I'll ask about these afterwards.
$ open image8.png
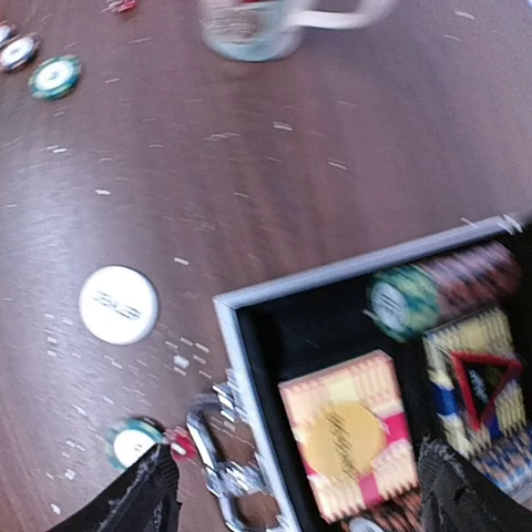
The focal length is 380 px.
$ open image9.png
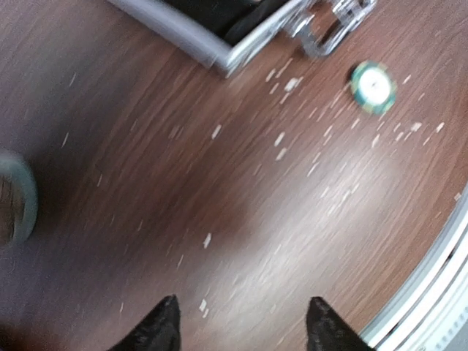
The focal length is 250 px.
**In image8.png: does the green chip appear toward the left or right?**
left

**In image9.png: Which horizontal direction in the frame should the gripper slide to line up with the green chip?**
right

